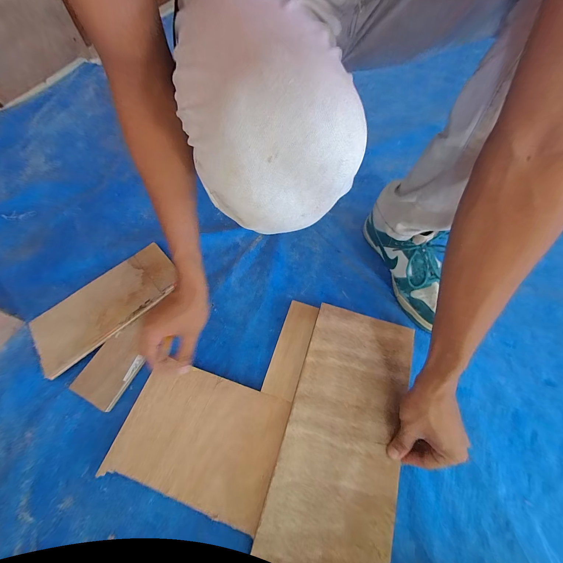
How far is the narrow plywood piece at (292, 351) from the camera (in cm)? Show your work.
Endpoints: (306, 304), (276, 396)
Physical span ≈ 16.9 cm
Apparent span = √((306 - 276)² + (396 - 304)²) = 97 px
Focal length ≈ 260 px
Depth = focal length × physical span / apparent span = 260 × 16.9 / 97 = 45.3 cm
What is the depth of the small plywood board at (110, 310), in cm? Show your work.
Endpoints: (37, 354), (169, 259)
Physical span ≈ 29.7 cm
Apparent span = √((169 - 37)² + (354 - 259)²) = 163 px
Depth = focal length × physical span / apparent span = 260 × 29.7 / 163 = 47.4 cm
